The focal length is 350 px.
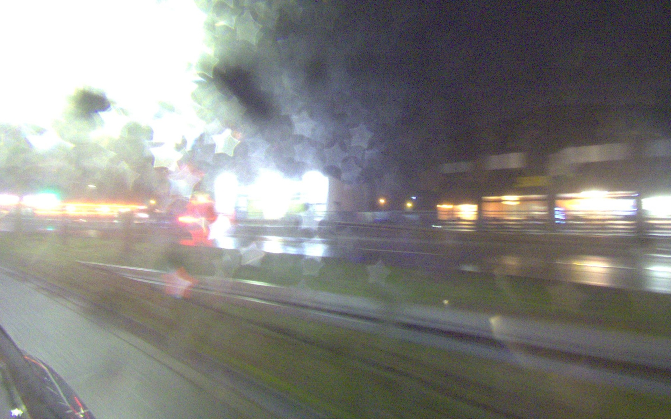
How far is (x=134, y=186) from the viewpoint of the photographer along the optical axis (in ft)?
40.2

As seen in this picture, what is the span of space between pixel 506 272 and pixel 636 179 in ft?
63.2

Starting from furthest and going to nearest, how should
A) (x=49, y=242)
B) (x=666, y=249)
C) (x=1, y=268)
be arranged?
1. (x=49, y=242)
2. (x=666, y=249)
3. (x=1, y=268)

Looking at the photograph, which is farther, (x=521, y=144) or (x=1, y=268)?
(x=521, y=144)

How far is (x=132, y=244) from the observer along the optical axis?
48.1 ft

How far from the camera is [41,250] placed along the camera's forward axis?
12.9 m

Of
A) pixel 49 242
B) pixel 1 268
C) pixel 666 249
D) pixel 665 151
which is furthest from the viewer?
pixel 665 151

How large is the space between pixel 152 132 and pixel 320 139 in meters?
10.3

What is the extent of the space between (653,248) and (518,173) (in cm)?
1333

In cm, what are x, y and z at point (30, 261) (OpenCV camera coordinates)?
(-846, 145, 982)

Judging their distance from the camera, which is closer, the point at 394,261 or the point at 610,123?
the point at 394,261

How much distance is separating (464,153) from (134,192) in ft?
71.4

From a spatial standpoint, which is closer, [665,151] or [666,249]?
[666,249]

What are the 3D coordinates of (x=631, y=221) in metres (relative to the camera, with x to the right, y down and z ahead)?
(11.67, 0.50, 13.52)

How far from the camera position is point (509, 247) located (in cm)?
1294

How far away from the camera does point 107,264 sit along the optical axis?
9.21 meters

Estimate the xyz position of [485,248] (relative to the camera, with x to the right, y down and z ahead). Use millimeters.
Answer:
(5882, 1465, 13213)

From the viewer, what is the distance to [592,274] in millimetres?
7506

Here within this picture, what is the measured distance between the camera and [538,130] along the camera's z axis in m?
23.2

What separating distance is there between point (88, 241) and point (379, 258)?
47.3ft

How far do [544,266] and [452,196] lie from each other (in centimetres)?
1818

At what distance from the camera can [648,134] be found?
66.6 ft

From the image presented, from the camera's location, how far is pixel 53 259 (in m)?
10.3
